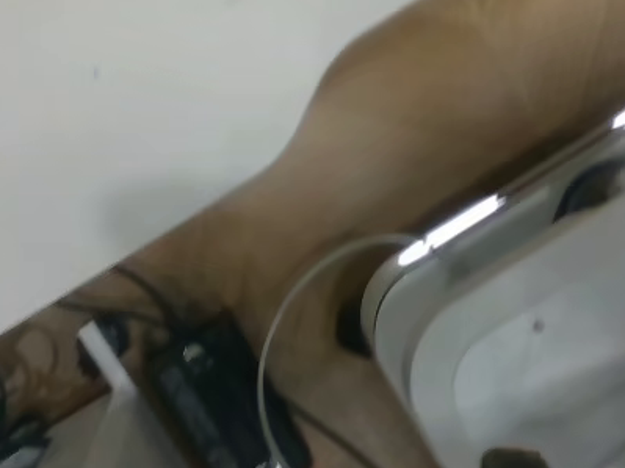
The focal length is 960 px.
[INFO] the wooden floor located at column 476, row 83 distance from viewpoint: 4 feet
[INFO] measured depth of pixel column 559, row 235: 2 feet
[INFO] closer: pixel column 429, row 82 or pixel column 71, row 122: pixel column 71, row 122
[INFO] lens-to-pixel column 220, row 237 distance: 4 feet
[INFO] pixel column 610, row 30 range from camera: 4 feet
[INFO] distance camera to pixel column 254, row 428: 4 feet
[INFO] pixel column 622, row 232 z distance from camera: 2 feet
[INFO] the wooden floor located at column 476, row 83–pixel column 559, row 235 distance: 2 feet
